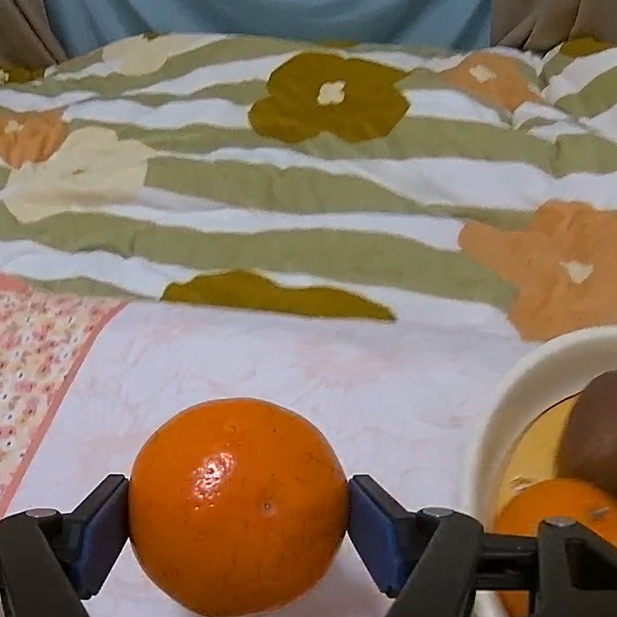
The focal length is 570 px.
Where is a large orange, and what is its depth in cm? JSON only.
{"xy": [236, 489], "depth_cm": 12.3}
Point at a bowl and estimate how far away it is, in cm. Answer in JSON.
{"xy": [549, 376], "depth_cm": 23.8}
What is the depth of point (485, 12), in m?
1.107
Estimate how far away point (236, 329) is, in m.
0.326
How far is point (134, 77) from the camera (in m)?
1.053
